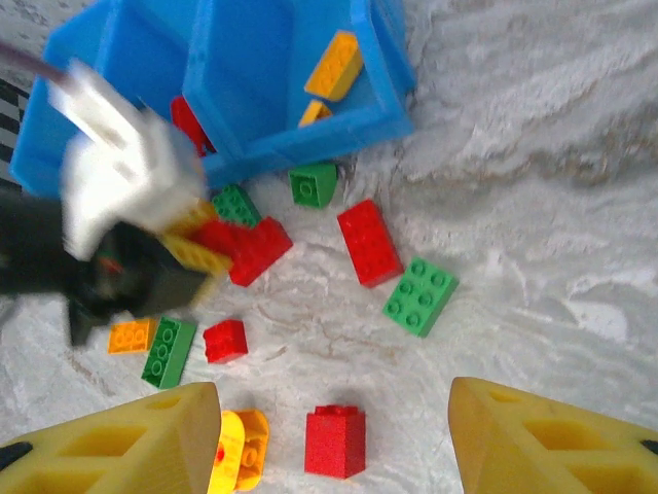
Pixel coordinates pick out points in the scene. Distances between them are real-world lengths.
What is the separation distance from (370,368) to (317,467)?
76 millimetres

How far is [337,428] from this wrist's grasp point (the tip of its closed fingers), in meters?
0.194

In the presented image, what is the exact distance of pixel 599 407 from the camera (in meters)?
0.227

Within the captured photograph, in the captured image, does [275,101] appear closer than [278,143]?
No

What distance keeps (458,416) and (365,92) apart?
33.5 cm

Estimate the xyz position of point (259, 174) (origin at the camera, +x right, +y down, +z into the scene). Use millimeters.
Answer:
(-68, -70, 384)

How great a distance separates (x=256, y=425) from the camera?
1.061ft

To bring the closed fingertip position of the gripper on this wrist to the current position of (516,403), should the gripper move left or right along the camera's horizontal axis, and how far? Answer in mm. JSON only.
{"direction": "right", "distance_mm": 35}

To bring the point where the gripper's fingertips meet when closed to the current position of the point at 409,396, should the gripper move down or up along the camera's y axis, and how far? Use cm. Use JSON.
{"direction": "down", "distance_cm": 6.9}

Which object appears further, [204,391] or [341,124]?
[341,124]

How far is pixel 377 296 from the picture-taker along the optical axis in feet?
1.028

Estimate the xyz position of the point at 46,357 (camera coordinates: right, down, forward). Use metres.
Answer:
(-0.372, 0.144, 0.520)

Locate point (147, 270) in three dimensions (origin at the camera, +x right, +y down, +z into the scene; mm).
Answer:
(-102, 13, 222)

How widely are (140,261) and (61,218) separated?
0.045m

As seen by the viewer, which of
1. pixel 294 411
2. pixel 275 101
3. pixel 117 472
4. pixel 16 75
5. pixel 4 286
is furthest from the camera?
pixel 16 75

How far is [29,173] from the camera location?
471 millimetres

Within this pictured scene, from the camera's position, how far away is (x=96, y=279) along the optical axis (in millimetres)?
203

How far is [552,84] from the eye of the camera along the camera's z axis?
28.9cm

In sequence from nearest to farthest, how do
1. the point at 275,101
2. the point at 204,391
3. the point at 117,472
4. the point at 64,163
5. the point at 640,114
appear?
1. the point at 117,472
2. the point at 204,391
3. the point at 640,114
4. the point at 275,101
5. the point at 64,163

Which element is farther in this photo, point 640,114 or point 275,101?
point 275,101

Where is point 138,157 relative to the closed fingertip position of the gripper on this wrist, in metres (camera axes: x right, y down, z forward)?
(-0.087, -0.076, 0.086)

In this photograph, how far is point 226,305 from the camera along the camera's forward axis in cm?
38.9

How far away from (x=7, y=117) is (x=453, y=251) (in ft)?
2.620

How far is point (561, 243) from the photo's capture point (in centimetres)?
25.9

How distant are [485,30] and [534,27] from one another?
0.121 feet

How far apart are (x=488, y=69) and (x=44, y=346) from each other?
0.615 metres

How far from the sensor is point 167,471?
0.067 meters
